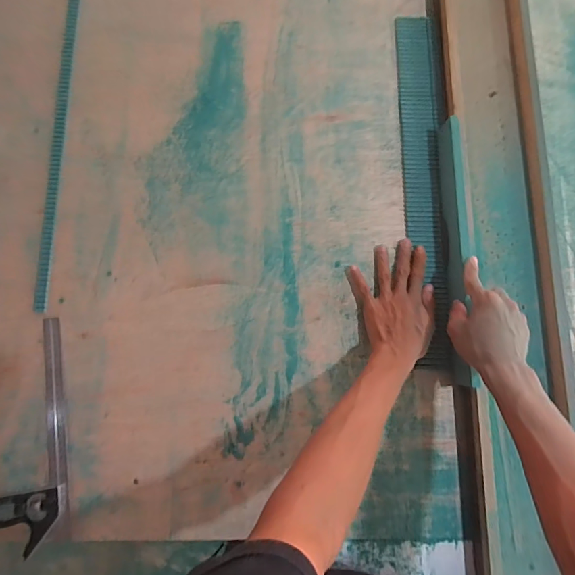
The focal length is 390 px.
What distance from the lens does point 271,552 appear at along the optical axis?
0.913 feet

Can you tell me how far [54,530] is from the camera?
0.51m

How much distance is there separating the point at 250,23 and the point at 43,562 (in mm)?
1600

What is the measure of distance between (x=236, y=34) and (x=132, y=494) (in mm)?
733

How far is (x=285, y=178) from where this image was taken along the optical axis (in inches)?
24.25

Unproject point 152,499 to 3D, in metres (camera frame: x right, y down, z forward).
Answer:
(-0.186, 0.291, 0.534)

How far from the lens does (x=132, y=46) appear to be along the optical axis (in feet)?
2.02

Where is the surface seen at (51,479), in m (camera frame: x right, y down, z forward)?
(-0.321, 0.260, 0.525)

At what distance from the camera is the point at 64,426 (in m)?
0.54

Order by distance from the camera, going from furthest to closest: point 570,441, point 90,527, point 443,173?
point 443,173
point 90,527
point 570,441

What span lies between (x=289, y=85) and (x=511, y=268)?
45.7cm

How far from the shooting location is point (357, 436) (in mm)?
405

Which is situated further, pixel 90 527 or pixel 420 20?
pixel 420 20

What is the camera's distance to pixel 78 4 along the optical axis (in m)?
0.63

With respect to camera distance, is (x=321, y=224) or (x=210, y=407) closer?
(x=210, y=407)

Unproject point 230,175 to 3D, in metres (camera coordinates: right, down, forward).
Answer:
(-0.091, -0.180, 0.615)

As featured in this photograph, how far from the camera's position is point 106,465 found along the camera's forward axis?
1.764 feet

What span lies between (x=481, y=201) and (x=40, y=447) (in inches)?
29.22

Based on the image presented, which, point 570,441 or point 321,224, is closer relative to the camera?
point 570,441

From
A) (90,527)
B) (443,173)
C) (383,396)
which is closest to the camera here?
(383,396)

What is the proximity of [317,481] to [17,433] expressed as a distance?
44.5cm

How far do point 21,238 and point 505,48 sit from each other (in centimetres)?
82.9

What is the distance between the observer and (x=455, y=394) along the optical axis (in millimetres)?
574
